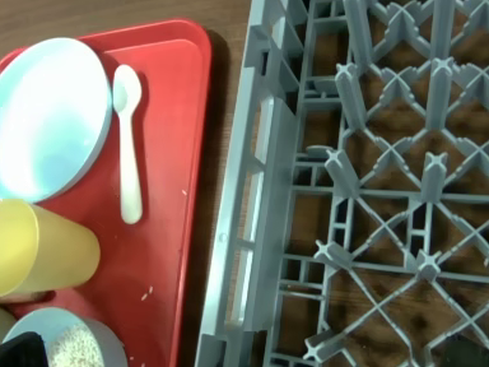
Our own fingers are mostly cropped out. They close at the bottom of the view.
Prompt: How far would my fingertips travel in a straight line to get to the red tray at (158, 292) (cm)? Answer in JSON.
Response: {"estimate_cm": 27.1}

